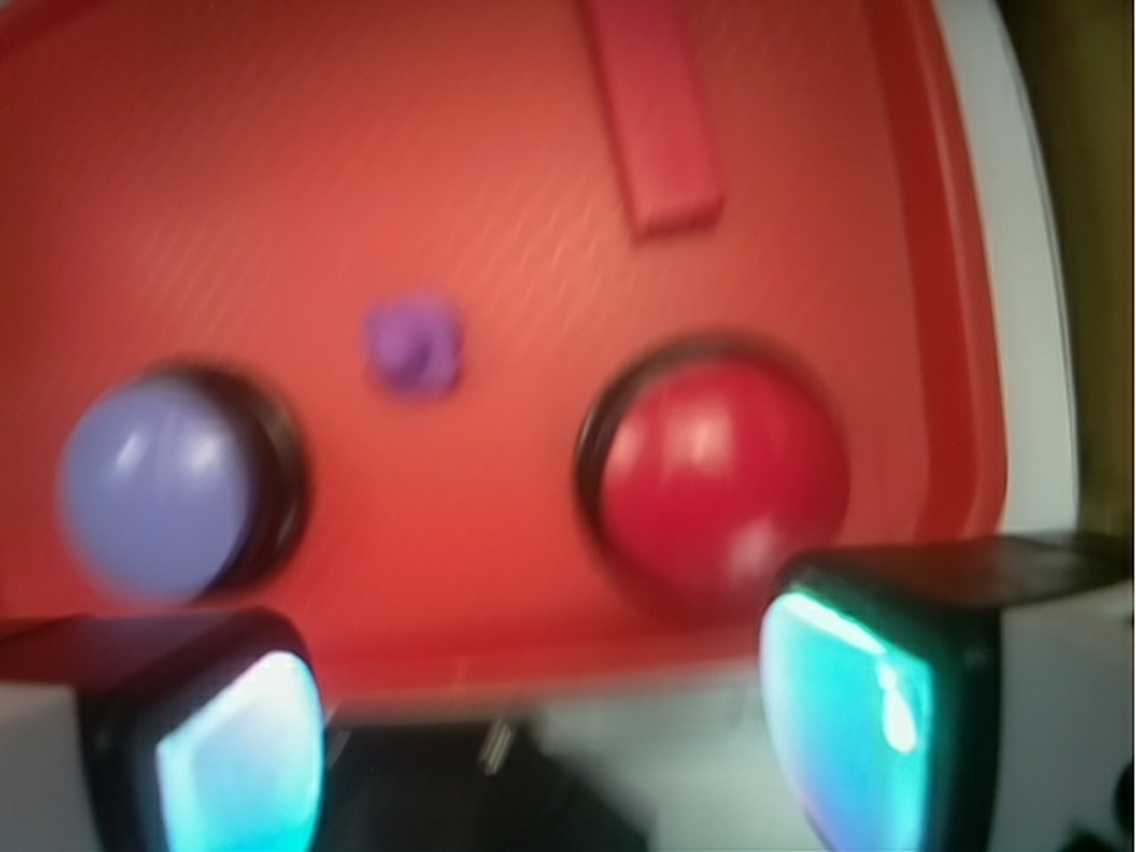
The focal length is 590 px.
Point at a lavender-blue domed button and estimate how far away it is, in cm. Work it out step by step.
Location: (158, 487)
Edge pixels: (64, 518), (302, 447)
Span in pixels = √((302 - 64)² + (518 - 447)²) = 248 px
Real span ≈ 8.2 cm
Depth = focal length × real span / span in pixels = 590 × 8.2 / 248 = 19.5 cm
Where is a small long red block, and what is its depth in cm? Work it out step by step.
Location: (657, 112)
Edge pixels: (608, 121), (704, 100)
Span in pixels = √((704 - 608)² + (121 - 100)²) = 98 px
Real span ≈ 3.0 cm
Depth = focal length × real span / span in pixels = 590 × 3.0 / 98 = 18.1 cm
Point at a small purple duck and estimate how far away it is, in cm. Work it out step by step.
Location: (414, 343)
Edge pixels: (368, 348), (460, 348)
Span in pixels = 460 - 368 = 92 px
Real span ≈ 2.9 cm
Depth = focal length × real span / span in pixels = 590 × 2.9 / 92 = 18.6 cm
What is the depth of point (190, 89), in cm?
20.6
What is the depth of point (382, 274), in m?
0.20
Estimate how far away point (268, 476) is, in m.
0.19
